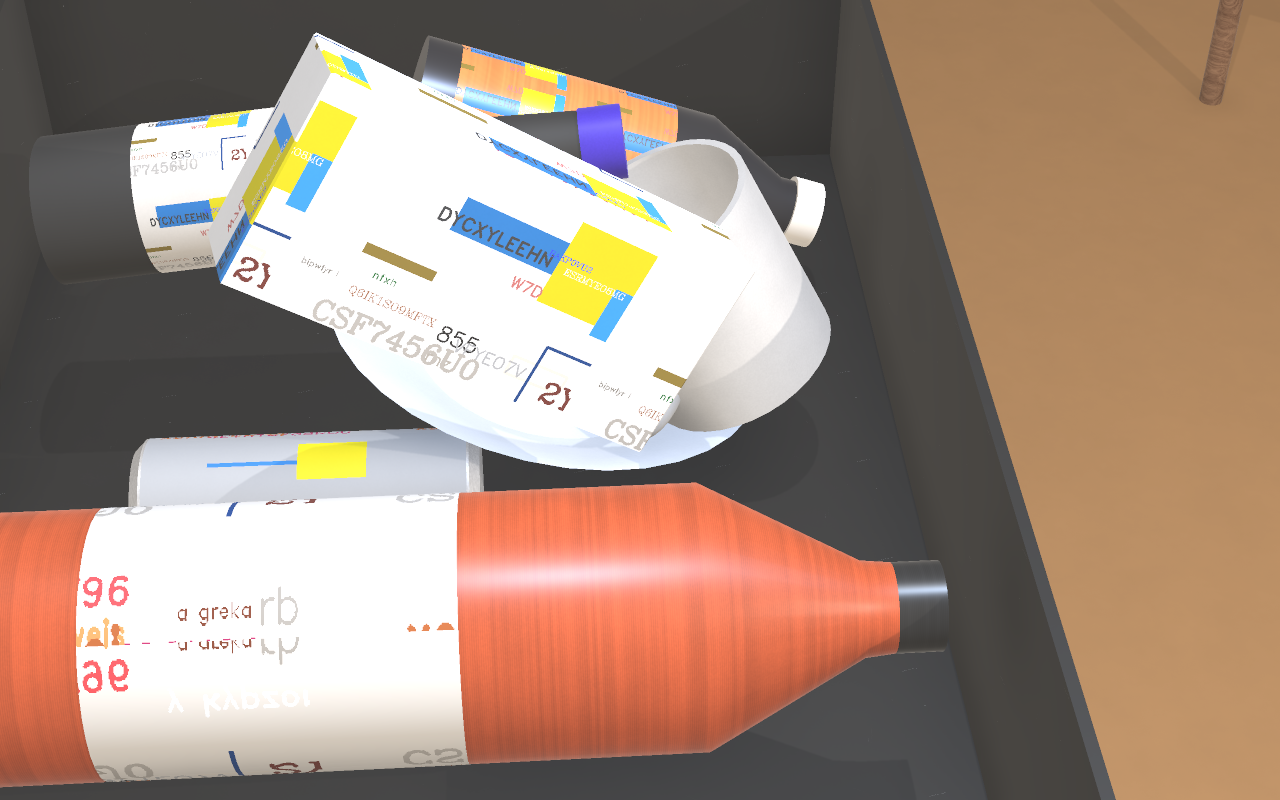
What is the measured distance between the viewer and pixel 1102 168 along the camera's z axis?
7.810ft

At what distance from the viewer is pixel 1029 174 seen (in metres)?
2.370

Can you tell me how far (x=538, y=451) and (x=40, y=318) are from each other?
0.935 ft

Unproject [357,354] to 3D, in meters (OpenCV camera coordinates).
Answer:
(-0.112, -0.018, 0.786)

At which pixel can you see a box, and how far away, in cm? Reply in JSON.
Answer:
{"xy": [473, 248], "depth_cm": 67.0}

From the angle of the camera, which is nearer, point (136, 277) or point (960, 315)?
point (960, 315)

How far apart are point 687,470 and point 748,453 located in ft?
0.093

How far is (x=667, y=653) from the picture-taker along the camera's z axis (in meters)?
0.608

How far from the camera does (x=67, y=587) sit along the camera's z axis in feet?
1.989

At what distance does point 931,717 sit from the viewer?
735 millimetres

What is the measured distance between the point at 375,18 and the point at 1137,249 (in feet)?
4.797

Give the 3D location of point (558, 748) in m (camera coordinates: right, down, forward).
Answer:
(-0.026, 0.110, 0.626)

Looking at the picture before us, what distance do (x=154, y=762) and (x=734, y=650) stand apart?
0.183m

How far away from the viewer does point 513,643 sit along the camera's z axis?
0.606 meters

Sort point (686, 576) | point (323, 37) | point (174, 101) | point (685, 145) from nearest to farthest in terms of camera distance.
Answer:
1. point (686, 576)
2. point (323, 37)
3. point (685, 145)
4. point (174, 101)

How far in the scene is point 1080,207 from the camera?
2.317 meters

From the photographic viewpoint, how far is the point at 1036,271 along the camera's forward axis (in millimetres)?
2219
